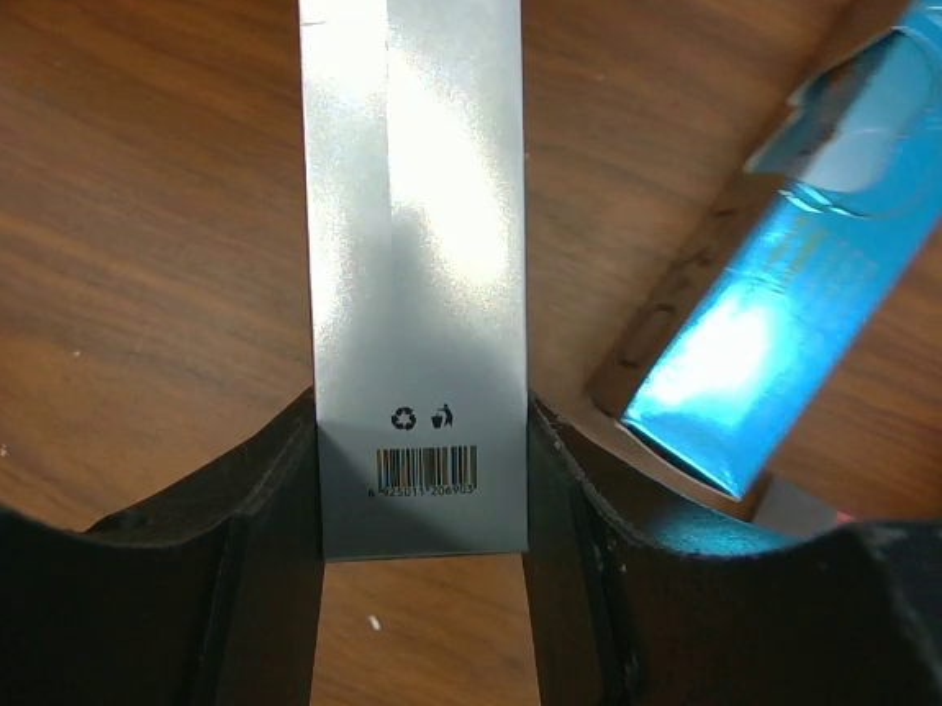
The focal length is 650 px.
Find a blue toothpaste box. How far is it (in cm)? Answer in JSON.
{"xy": [805, 243], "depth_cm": 17.4}
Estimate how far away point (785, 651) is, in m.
0.04
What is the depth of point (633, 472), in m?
0.10
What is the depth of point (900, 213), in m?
0.17
